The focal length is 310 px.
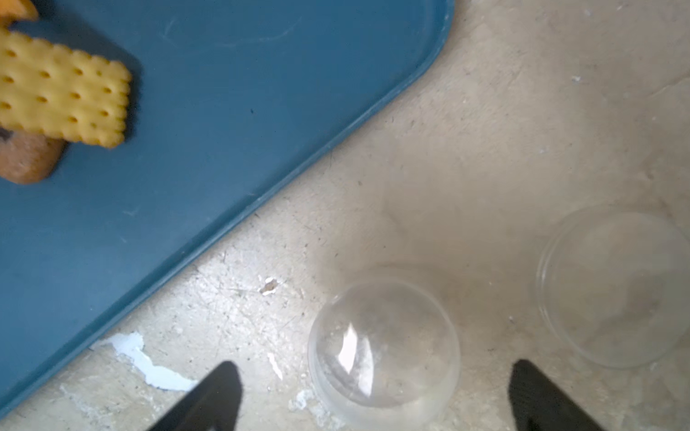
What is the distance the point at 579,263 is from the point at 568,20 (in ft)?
0.335

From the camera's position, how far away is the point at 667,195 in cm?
12.8

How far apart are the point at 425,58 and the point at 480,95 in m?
0.031

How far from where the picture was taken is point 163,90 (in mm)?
138

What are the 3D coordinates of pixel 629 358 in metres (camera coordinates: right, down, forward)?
(0.136, 0.064, 0.137)

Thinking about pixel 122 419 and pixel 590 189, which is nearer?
pixel 590 189

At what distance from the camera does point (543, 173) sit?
5.18 inches

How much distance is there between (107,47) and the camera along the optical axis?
0.138 meters

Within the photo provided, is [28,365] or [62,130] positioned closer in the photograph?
[62,130]

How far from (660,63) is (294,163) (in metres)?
0.169

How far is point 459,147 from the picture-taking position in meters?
0.133

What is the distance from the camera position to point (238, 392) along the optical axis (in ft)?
0.329

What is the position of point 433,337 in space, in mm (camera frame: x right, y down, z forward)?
(42, 53, 143)

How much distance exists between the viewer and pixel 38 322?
152mm

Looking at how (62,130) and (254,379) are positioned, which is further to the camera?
(254,379)

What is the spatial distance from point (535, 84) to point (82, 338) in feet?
0.744

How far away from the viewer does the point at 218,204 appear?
0.140 meters

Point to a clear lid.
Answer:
[382,349]
